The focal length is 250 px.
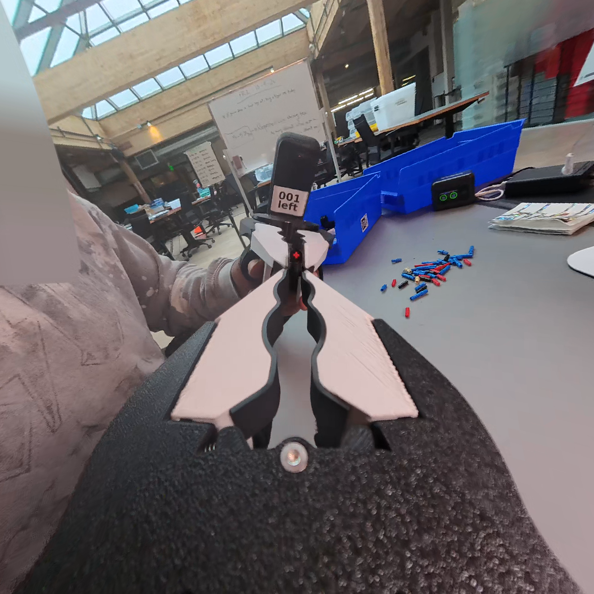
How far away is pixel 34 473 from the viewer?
16.0 centimetres

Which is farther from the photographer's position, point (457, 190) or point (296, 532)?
point (457, 190)

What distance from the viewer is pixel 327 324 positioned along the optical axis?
94 mm

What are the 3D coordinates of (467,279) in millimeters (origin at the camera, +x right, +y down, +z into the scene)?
(217, -22, 317)

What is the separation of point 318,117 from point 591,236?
243.4cm

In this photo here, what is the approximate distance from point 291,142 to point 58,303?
25.5 cm

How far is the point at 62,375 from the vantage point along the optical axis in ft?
0.64

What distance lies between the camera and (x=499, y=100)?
14.110 feet

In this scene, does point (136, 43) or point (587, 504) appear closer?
point (587, 504)

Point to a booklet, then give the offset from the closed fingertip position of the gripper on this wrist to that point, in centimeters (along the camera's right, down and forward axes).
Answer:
(543,218), offset (33.7, -9.2, 18.8)

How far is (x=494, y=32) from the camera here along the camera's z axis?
12.751 feet

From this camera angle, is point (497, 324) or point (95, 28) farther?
point (95, 28)

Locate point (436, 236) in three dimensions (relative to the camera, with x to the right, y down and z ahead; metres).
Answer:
(0.249, -0.109, 0.447)

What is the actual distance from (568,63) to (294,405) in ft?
18.75

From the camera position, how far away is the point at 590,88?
326.8 cm

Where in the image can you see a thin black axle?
(293, 273)

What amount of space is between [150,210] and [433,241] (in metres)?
5.02

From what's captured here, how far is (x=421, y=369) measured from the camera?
76mm

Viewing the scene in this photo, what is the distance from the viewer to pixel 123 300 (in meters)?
0.28
